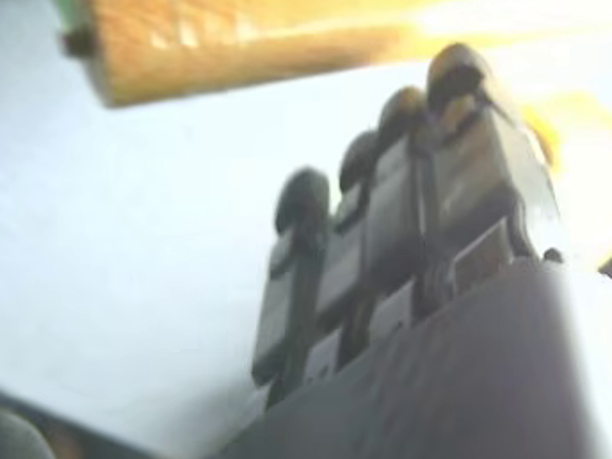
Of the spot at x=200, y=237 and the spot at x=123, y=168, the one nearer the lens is the spot at x=123, y=168.
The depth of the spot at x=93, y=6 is 125 millimetres.
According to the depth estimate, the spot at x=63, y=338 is 375 millimetres from the camera.
